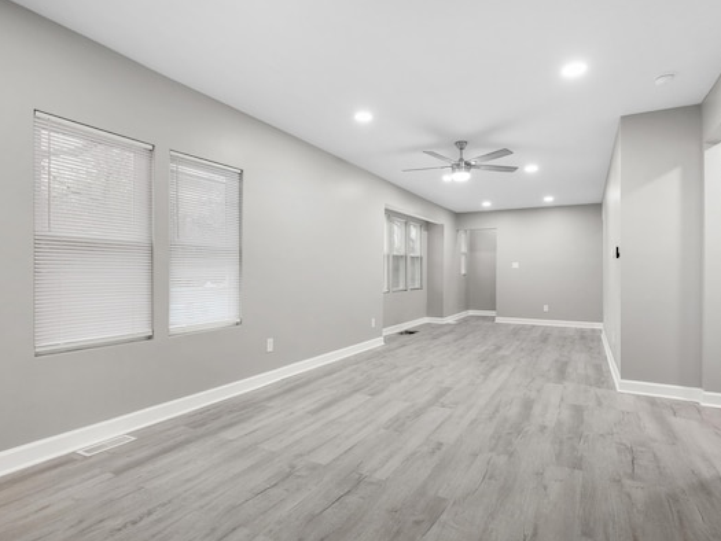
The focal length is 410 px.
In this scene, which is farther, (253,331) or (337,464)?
(253,331)

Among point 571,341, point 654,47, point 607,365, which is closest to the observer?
point 654,47

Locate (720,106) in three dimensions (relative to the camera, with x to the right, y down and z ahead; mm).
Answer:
(2726, -1244, 3021)

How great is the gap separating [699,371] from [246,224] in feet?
14.4

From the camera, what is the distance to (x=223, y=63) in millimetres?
3015

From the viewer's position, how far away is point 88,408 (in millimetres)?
2763

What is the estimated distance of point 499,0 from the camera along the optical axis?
2.21 metres

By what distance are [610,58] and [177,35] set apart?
2.94 meters

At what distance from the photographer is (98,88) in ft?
9.22

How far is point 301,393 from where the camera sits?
391cm

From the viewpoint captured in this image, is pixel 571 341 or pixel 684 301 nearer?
pixel 684 301

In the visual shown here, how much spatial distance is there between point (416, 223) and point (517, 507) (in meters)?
7.11

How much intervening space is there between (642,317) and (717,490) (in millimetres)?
1966

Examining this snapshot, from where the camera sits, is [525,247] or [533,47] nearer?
[533,47]

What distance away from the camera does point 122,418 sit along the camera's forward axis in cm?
295

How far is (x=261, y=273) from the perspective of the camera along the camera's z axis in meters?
4.18

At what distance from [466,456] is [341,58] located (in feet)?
9.27

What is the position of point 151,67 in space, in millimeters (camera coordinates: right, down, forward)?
(-1581, -1538, 3104)

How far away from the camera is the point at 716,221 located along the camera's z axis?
11.3ft

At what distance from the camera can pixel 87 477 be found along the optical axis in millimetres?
2347

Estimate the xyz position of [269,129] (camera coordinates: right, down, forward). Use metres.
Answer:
(-0.95, -1.48, 4.27)

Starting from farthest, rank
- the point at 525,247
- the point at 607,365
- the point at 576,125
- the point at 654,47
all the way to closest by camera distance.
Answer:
the point at 525,247
the point at 607,365
the point at 576,125
the point at 654,47

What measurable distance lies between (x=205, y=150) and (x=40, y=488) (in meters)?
2.62
